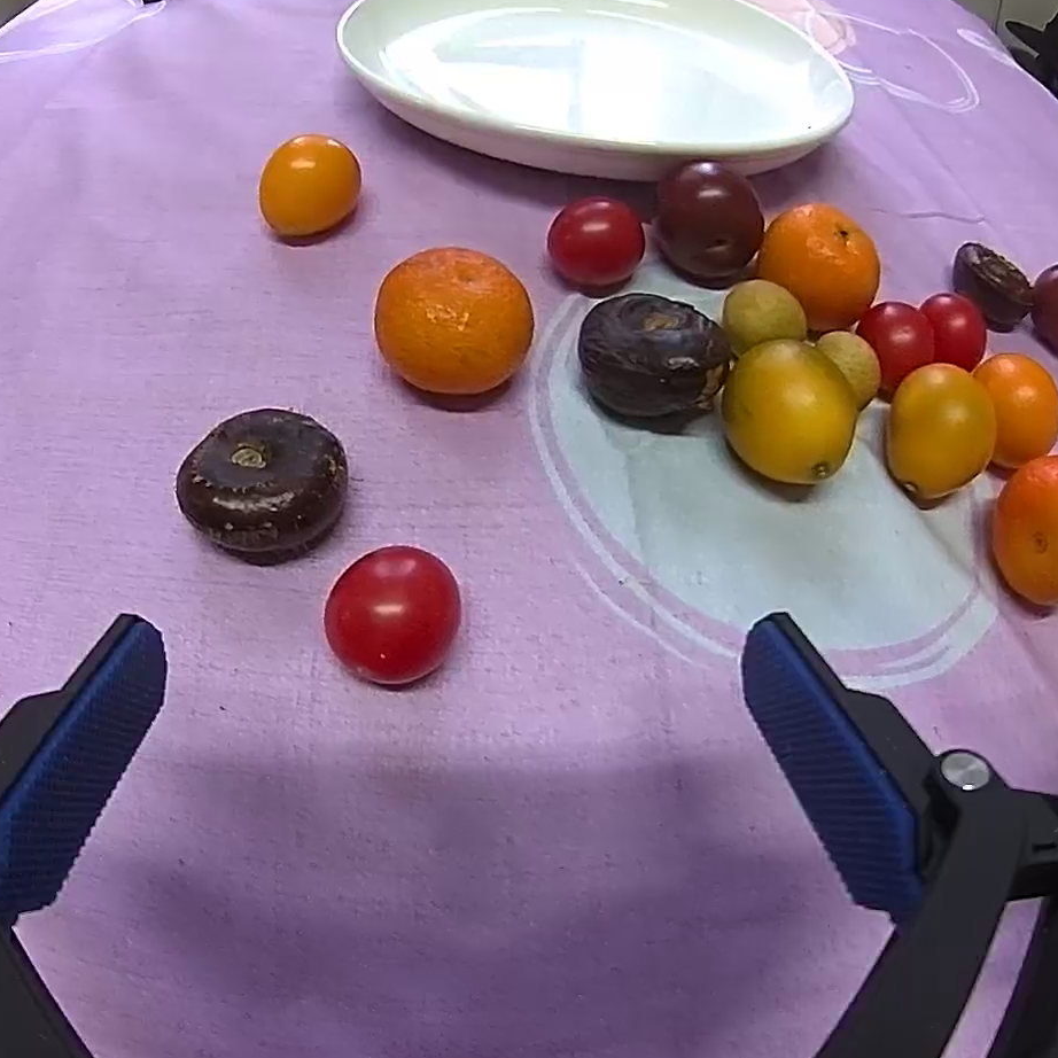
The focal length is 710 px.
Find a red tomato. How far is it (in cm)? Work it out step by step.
Pixel: (395, 605)
Edge pixels: (357, 674), (429, 554)
Size in pixels = √((429 − 357)² + (674 − 554)²) = 140 px
Real size ≈ 3.0 cm
Depth = focal length × real size / size in pixels = 710 × 3.0 / 140 = 15.2 cm
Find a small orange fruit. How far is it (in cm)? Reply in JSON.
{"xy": [816, 248], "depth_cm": 20.4}
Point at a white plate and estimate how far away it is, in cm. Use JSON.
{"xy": [567, 67], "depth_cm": 32.8}
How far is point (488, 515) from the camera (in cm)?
17.9
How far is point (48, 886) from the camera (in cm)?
6.1
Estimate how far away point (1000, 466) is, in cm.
18.8
